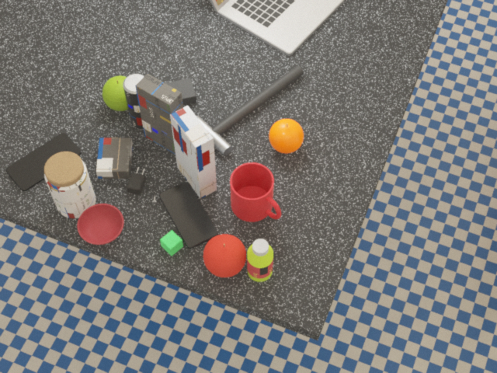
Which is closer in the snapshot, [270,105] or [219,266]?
[219,266]

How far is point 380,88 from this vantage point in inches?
70.92

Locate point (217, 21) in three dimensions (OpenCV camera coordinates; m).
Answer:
(-0.074, -0.399, 1.908)

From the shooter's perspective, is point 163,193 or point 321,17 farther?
point 321,17

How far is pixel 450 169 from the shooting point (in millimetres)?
2536

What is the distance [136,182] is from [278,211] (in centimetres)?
30.9

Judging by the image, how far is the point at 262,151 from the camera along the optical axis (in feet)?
5.618

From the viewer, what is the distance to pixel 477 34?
9.302 feet

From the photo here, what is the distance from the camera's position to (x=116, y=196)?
1.653m

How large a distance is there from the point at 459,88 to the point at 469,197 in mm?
437

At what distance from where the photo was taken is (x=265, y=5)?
1.920m

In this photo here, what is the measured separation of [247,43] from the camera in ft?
6.143

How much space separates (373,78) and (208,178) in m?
0.484

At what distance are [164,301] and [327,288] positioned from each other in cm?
86.4

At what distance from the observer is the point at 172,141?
1.670 metres

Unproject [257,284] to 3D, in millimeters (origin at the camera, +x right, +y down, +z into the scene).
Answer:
(18, 191, 1550)
